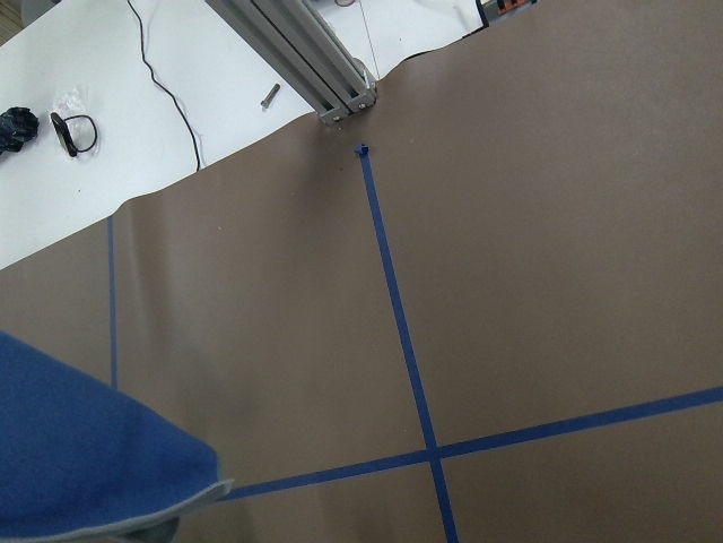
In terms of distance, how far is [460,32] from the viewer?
2.242ft

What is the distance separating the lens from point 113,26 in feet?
3.461

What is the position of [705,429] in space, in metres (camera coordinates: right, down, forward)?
(0.255, 0.119, 0.387)

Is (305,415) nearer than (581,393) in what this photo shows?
No

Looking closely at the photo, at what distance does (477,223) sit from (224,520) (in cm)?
40.4

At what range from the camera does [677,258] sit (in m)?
0.422

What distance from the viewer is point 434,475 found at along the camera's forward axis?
18.33 inches

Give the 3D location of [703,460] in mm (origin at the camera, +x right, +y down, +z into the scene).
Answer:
(251, 141, 383)

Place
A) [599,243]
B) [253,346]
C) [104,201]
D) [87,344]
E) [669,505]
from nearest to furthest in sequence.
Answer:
[669,505]
[599,243]
[253,346]
[87,344]
[104,201]

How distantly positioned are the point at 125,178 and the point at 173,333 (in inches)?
16.23

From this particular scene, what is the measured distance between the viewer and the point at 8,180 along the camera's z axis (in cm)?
109.1

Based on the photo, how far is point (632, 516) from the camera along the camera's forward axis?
1.295ft

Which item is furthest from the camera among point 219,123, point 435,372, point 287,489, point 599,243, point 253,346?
point 219,123

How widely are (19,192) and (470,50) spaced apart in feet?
3.160

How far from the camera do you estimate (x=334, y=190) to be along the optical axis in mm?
587

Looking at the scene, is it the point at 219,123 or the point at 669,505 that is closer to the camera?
the point at 669,505

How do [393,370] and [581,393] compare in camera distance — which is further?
[393,370]

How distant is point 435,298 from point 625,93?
252 mm

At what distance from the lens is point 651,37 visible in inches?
18.59

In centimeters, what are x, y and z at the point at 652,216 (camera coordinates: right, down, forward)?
(24.2, -4.5, 43.7)

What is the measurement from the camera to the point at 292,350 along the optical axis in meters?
0.563

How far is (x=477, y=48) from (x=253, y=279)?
35.3cm

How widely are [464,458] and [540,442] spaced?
67mm
